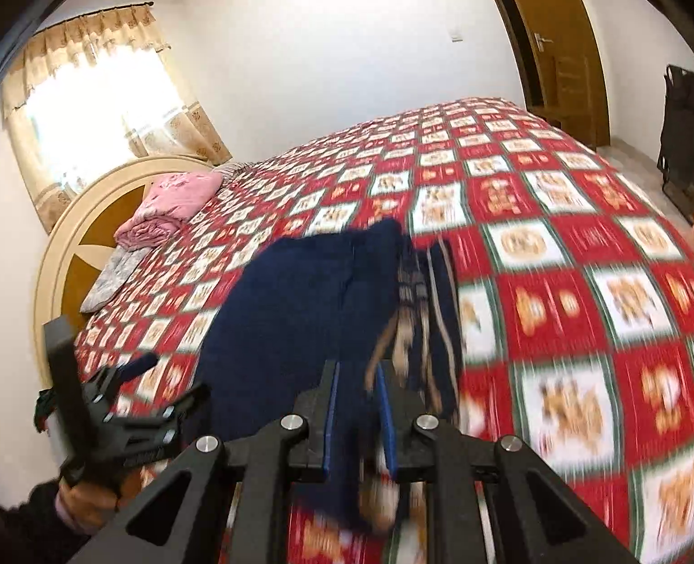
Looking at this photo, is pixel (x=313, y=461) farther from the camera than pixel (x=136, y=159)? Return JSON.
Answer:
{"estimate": false}
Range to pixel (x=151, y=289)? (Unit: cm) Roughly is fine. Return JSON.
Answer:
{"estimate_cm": 67}
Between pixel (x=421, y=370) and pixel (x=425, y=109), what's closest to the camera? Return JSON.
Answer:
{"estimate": "pixel (x=421, y=370)"}
